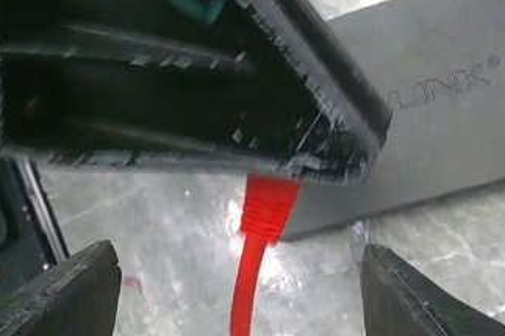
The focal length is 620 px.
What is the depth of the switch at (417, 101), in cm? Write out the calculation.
Physical span ≈ 9.9 cm
Edge pixels: (385, 2), (449, 196)
Span in the image = √((449 - 385)² + (196 - 2)²) = 204 px
Distance = focal length × physical span / span in the image = 620 × 9.9 / 204 = 30.1 cm
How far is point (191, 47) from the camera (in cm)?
12.3
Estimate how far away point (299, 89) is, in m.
0.127
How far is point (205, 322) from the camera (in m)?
0.332
